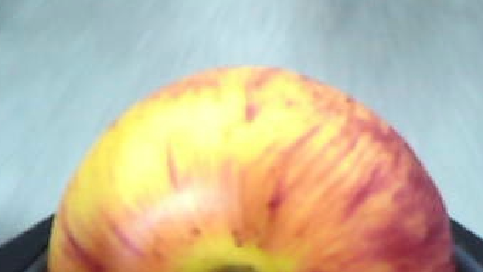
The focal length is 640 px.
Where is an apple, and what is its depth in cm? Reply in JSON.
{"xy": [252, 233], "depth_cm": 8.8}
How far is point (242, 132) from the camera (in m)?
0.09
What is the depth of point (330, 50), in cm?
26.0
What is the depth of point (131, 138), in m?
0.10
